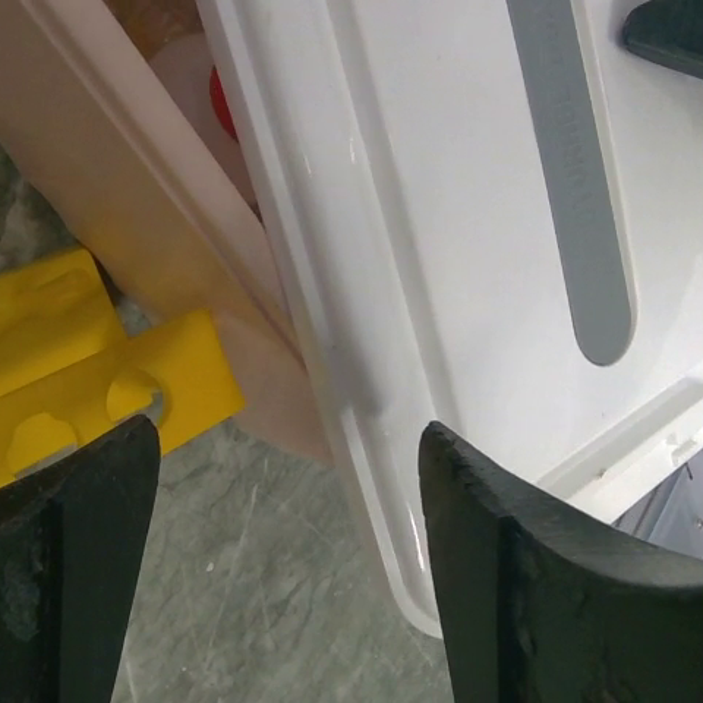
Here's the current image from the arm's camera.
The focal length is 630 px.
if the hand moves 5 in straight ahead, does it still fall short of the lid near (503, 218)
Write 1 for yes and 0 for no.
0

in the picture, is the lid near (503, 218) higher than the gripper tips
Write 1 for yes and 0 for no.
1.

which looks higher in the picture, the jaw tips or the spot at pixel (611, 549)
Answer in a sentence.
The jaw tips are higher in the picture.

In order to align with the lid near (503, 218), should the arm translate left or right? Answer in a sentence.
From the hand's current position, the lid near (503, 218) is to the right.

